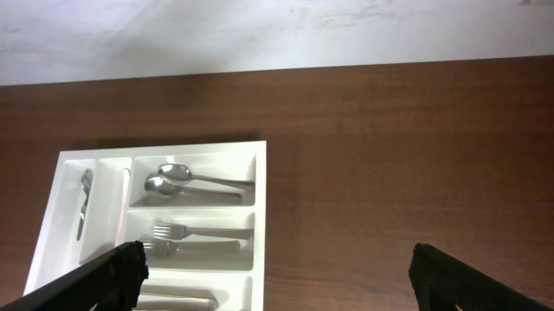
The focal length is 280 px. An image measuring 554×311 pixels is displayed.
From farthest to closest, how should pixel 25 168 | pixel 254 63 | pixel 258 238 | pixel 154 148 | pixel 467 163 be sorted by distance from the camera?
1. pixel 25 168
2. pixel 254 63
3. pixel 154 148
4. pixel 467 163
5. pixel 258 238

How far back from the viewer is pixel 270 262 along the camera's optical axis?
0.483 metres

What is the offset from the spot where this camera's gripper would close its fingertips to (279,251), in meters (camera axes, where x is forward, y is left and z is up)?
(0.391, -0.008, -0.134)

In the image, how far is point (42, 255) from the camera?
0.513 metres

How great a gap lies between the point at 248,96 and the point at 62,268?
19.52 inches

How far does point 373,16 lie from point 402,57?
0.128 meters

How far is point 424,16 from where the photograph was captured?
1.485 feet

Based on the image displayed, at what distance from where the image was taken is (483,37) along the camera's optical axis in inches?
19.15

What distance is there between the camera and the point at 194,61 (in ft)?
1.963

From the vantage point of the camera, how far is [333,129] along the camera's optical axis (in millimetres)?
540

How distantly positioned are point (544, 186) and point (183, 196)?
2.024 ft

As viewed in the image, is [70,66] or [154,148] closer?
[154,148]

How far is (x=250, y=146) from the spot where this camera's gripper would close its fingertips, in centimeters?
41.2

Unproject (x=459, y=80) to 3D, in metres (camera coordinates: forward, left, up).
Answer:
(0.527, -0.350, 0.140)

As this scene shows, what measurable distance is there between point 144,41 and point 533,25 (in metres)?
0.683

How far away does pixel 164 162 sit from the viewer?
542 mm

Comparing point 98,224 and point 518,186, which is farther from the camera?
point 98,224

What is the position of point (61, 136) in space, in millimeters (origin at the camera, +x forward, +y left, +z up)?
(649, 498, 43)

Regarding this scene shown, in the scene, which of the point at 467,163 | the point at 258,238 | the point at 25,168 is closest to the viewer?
the point at 258,238

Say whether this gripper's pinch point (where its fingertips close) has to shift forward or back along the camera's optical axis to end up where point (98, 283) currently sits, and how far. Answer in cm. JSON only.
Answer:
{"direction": "back", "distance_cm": 2.3}

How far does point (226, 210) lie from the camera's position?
49.3 centimetres

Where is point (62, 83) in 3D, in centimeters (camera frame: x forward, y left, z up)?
(70.1, 53.4, 18.0)

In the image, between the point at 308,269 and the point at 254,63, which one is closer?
the point at 308,269

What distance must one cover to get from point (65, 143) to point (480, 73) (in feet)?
2.911

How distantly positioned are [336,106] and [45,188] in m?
0.650

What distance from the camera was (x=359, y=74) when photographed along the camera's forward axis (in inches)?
22.29

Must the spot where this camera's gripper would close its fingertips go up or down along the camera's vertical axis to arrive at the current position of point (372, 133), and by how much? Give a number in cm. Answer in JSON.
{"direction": "up", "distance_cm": 7.4}
